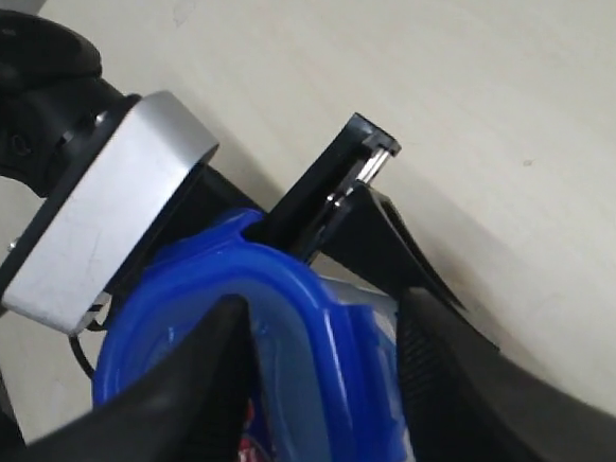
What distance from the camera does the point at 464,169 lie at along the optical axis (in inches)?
9.96

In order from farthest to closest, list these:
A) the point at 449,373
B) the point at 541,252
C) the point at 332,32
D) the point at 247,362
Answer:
the point at 332,32 > the point at 541,252 > the point at 247,362 > the point at 449,373

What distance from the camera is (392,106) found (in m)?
0.274

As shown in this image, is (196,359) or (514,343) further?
(514,343)

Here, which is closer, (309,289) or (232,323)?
(232,323)

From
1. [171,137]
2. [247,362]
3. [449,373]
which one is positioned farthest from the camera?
[171,137]

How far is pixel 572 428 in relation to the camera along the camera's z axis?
2.53 inches

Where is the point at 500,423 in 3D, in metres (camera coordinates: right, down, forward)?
(0.024, 0.024, 0.066)

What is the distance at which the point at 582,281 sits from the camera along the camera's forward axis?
225mm

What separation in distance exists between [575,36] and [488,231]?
0.095m

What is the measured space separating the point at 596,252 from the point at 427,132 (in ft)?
0.307

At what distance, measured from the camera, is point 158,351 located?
14.8cm

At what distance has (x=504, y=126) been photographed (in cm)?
24.6

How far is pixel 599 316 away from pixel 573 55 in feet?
0.376

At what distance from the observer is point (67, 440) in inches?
2.47

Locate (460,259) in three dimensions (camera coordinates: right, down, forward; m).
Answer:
(0.073, 0.013, 0.251)

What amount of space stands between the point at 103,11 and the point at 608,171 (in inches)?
14.90

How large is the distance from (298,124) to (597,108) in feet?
0.495

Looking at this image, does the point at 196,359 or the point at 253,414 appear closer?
the point at 196,359

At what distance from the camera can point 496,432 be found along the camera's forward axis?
64 mm

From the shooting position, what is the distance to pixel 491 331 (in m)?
0.243

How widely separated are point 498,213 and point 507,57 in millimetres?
74

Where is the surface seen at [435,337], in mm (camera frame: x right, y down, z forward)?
(23, 19, 94)
